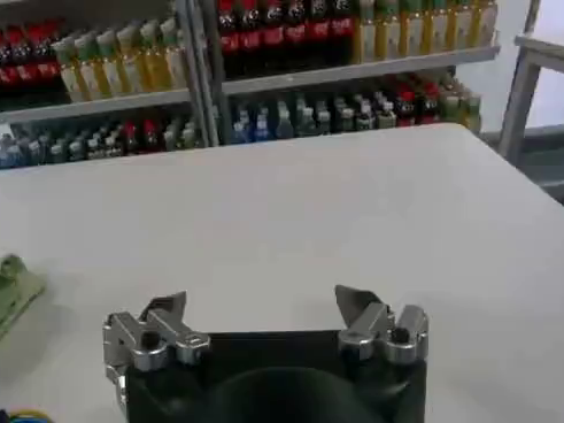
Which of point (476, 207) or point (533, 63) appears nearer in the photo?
point (476, 207)

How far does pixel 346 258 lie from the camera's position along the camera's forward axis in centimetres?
36.7

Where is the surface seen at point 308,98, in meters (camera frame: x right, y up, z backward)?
(0.098, 0.434, -1.482)

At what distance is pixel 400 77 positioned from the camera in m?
1.448

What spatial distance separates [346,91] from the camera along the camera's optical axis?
4.926ft

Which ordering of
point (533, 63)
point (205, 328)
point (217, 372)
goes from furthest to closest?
point (533, 63) → point (205, 328) → point (217, 372)

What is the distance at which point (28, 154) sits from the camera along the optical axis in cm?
135.9

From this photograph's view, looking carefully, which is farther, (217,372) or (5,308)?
(5,308)

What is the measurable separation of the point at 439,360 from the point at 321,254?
0.463 feet

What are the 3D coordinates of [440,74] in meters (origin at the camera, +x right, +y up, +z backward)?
(0.596, 0.517, -1.487)

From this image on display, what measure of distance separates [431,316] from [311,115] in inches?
43.80

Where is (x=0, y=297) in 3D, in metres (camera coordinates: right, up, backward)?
(-0.263, -0.080, -0.332)

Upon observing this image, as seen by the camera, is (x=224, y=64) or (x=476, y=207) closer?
(x=476, y=207)

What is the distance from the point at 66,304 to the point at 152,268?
8.5cm

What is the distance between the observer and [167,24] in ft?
3.928

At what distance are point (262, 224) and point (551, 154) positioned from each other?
229.9cm

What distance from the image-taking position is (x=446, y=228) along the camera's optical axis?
394 millimetres

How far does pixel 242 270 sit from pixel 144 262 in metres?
0.107

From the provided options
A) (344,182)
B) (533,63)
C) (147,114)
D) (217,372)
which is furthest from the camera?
(147,114)

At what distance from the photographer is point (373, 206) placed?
1.439 ft

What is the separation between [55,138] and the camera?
1.446 metres

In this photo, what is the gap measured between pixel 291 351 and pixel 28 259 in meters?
0.395

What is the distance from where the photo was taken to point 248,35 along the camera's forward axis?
120.6 centimetres
